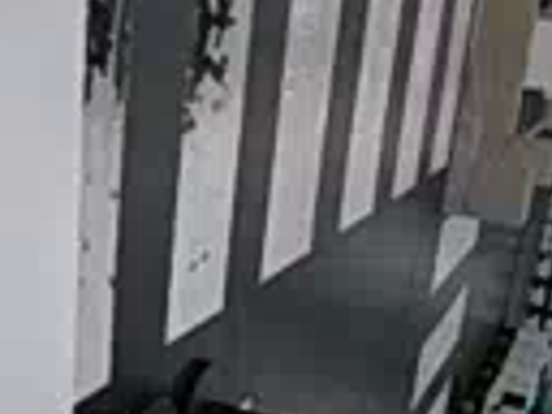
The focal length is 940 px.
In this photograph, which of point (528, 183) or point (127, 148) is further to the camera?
point (528, 183)

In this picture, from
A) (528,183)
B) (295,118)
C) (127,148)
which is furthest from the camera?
(528,183)

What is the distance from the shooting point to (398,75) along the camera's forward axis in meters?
4.73

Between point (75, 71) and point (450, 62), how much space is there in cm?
545.7

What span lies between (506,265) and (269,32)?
9.65m

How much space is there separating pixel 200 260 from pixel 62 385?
2135mm

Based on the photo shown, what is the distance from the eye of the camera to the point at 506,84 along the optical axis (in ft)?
23.77

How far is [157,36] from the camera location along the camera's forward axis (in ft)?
7.68

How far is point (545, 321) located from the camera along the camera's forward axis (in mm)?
14943

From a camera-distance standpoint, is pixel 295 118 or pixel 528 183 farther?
pixel 528 183

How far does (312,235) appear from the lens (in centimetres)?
385.7

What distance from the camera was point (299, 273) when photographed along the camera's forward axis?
3.80 m

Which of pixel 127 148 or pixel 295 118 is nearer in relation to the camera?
pixel 127 148

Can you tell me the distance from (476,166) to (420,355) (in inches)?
57.45

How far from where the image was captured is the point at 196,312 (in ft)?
9.44

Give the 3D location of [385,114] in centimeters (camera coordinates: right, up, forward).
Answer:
(51.6, 43.7, 463.9)

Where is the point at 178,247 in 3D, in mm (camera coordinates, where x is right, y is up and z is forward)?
(-282, -120, 2678)

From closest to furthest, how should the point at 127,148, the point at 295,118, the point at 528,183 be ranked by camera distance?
the point at 127,148
the point at 295,118
the point at 528,183

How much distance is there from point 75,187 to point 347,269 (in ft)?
12.80

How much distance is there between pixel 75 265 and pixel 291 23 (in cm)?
260.5

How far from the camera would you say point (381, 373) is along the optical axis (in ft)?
18.94

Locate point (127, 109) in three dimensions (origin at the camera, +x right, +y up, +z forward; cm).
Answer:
(-36.1, 23.1, 226.2)

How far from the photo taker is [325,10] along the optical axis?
11.453ft
